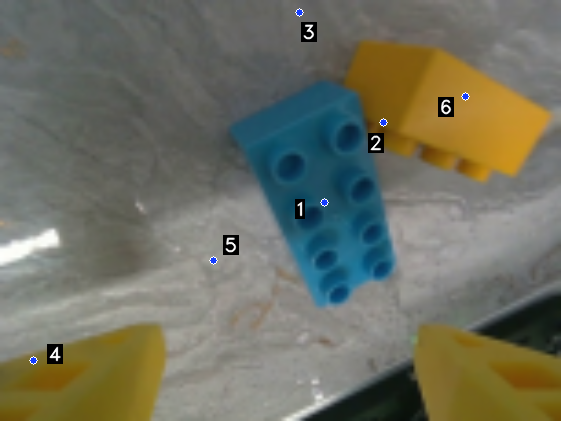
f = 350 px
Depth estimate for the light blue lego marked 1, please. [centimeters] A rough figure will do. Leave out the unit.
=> 10
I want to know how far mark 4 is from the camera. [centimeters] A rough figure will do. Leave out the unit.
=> 7
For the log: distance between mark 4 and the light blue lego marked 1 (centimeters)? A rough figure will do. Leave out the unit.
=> 7
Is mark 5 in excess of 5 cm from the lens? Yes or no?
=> Yes
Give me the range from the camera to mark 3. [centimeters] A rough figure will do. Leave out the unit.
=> 9
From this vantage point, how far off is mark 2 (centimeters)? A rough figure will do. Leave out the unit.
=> 8
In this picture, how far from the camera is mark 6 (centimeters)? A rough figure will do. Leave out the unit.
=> 8
